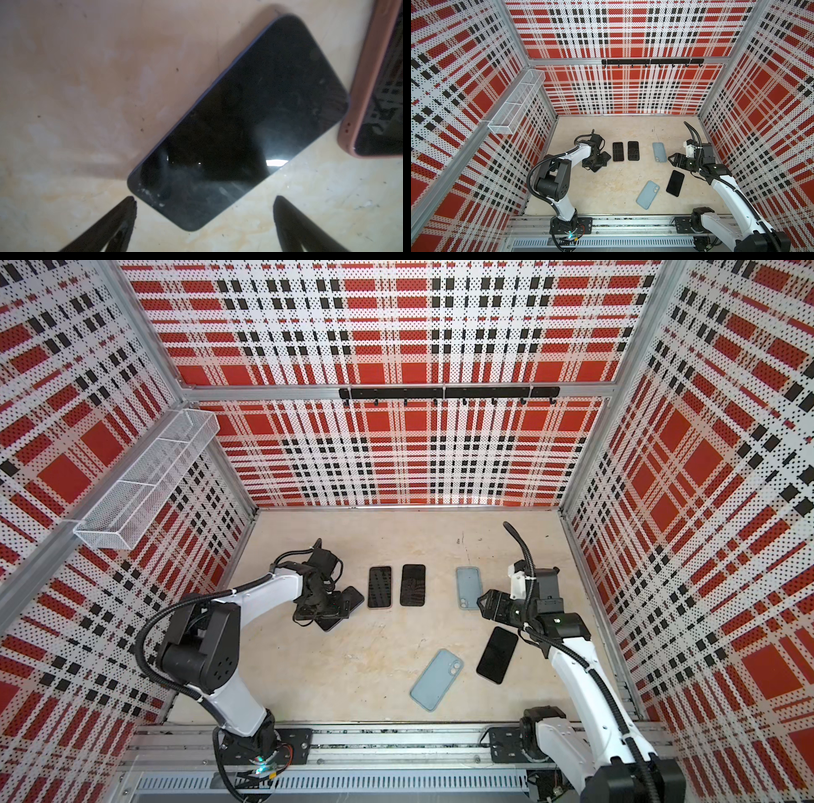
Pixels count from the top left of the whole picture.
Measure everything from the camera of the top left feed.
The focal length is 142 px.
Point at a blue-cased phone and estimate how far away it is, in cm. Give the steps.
Pixel: (238, 122)
Edges: (162, 214), (323, 54)
Apparent span = √((323 − 162)² + (214 − 54)²) = 227 px
Physical span ≈ 14.8 cm
Distance = focal length × physical span ÷ apparent span = 142 × 14.8 ÷ 227 = 9.3 cm
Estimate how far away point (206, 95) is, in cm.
8.6
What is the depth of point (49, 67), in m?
0.086
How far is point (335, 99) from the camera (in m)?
0.087
